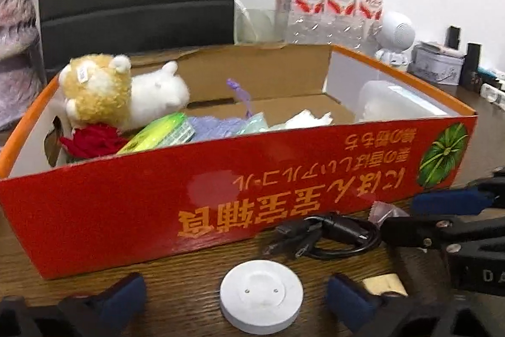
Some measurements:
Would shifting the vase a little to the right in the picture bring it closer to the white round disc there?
yes
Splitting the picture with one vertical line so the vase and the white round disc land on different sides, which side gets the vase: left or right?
left
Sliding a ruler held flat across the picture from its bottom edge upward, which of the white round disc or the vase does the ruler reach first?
the white round disc
